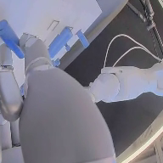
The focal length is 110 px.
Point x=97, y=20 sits 448 mm from the camera.
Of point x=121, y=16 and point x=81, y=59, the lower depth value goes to point x=121, y=16.
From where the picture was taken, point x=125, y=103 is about 1091 mm away.
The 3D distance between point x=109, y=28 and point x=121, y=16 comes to 107 mm.
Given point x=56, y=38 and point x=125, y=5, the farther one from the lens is point x=125, y=5.
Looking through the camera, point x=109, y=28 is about 800 mm away.
